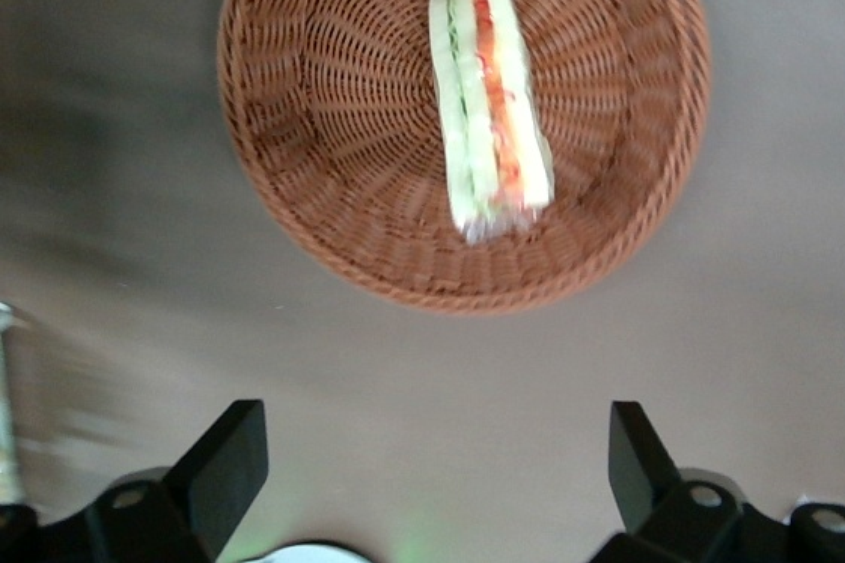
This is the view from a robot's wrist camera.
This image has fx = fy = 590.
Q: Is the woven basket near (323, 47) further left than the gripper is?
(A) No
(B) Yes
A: B
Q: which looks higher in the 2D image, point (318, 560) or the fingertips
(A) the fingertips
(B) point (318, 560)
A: A
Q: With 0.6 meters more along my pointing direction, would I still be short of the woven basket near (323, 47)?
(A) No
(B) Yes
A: A
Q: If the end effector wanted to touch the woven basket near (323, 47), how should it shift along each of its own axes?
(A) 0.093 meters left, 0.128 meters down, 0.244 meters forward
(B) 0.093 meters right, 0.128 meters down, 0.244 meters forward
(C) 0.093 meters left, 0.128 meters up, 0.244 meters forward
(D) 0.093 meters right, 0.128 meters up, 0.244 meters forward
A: C
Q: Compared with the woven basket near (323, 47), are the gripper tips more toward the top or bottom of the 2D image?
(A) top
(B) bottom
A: B
